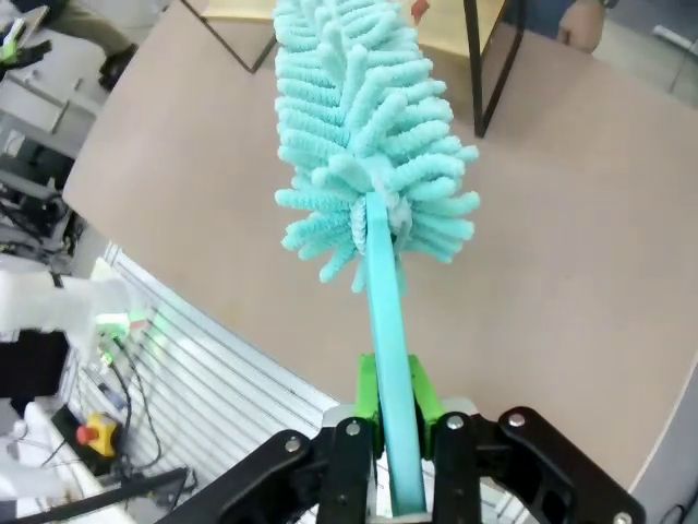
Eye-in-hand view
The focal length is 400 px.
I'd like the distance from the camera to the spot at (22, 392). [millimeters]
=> Maybe 1618 mm.
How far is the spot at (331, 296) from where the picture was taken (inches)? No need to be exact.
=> About 20 in.
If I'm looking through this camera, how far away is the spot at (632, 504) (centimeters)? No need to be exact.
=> I'd estimate 6 cm.
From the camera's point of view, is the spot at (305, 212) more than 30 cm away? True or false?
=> True.
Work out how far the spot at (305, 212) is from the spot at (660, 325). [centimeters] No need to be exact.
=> About 48 cm.
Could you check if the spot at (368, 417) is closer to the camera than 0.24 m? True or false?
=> True.
